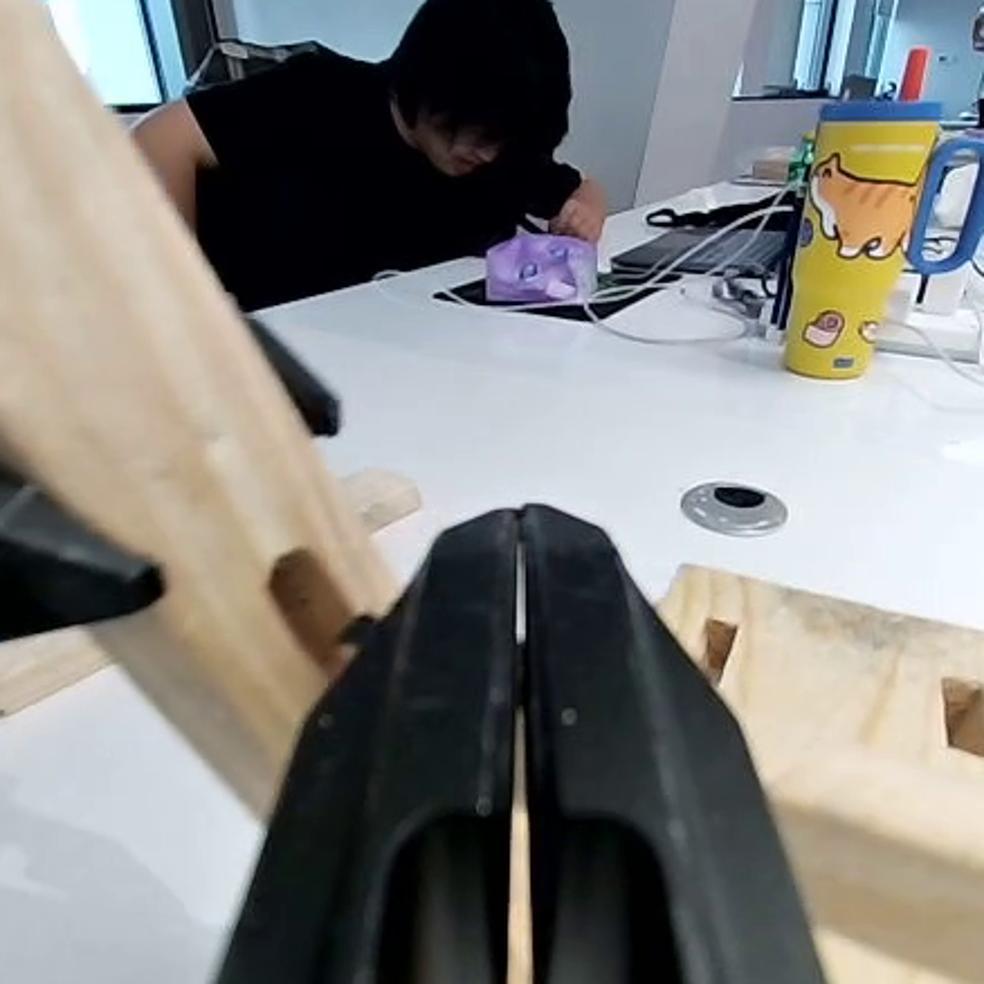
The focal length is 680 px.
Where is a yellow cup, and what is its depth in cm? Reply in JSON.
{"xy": [877, 156], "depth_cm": 49.6}
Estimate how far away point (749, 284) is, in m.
0.80
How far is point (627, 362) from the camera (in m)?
0.60
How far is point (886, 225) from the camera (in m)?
0.52
